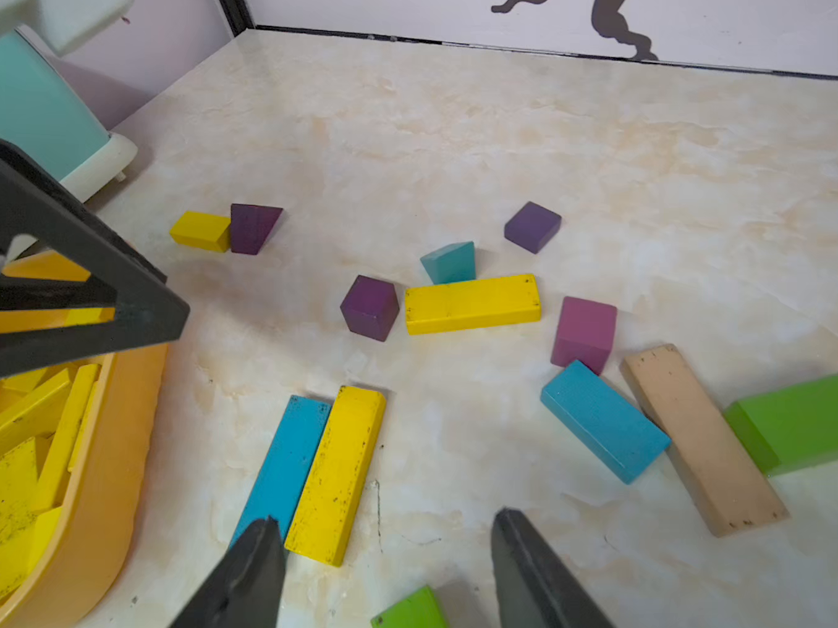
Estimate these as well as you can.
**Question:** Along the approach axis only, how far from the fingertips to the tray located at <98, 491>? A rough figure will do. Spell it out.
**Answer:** nine centimetres

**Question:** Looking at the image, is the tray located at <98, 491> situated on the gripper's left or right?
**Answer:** left

